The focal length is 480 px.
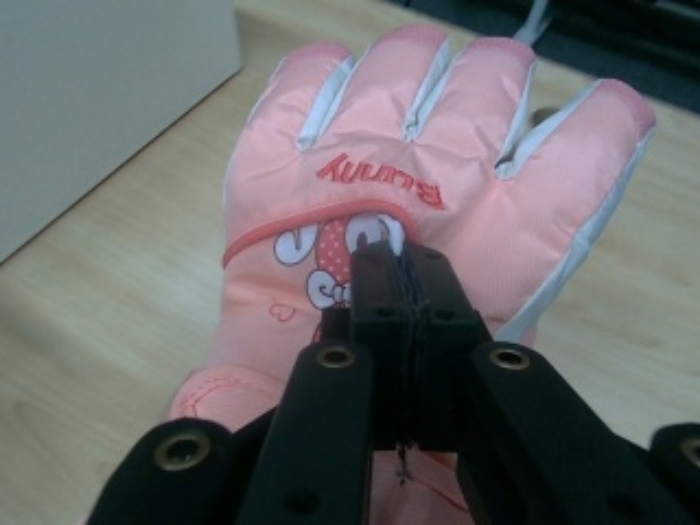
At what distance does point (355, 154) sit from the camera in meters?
0.115

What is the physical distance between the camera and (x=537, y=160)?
110 millimetres

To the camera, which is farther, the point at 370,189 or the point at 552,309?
the point at 552,309

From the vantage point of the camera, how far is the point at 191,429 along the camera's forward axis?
5.8 cm

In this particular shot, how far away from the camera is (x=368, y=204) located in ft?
0.343

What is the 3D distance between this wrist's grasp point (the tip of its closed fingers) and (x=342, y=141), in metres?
0.039

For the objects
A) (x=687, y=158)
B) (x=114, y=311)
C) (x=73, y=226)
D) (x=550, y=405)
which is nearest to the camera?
(x=550, y=405)

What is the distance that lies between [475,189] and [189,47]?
12.14 inches

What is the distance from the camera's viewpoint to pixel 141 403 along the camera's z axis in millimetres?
252

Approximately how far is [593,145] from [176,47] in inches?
12.29

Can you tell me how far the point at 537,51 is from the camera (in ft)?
5.022

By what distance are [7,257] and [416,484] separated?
312 millimetres

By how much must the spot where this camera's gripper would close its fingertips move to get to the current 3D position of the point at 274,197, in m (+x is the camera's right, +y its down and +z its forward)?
(-0.026, -0.022, 0.003)

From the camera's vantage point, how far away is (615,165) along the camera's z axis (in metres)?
0.108

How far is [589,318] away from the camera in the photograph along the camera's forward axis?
0.298 metres

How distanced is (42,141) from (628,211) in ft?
1.297

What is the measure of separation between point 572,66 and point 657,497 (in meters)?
1.729

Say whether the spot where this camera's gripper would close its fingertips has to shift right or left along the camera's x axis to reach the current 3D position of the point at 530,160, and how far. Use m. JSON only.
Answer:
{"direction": "right", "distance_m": 0.034}

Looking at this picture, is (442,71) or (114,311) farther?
(114,311)

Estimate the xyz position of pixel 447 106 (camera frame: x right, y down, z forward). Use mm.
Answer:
(26, -41, 124)

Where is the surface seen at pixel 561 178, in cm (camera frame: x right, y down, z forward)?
(4.7, -1.9, 10.6)

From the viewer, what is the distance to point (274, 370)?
0.097 m

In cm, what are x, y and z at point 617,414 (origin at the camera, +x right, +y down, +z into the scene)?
(15.0, 8.5, 26.5)

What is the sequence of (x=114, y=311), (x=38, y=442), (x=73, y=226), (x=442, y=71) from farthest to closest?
1. (x=73, y=226)
2. (x=114, y=311)
3. (x=38, y=442)
4. (x=442, y=71)

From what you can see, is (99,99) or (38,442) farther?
(99,99)

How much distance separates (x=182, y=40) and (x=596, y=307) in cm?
33.4

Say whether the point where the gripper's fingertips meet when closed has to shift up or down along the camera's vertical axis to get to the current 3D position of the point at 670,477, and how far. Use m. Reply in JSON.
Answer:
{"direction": "down", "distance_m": 0.018}
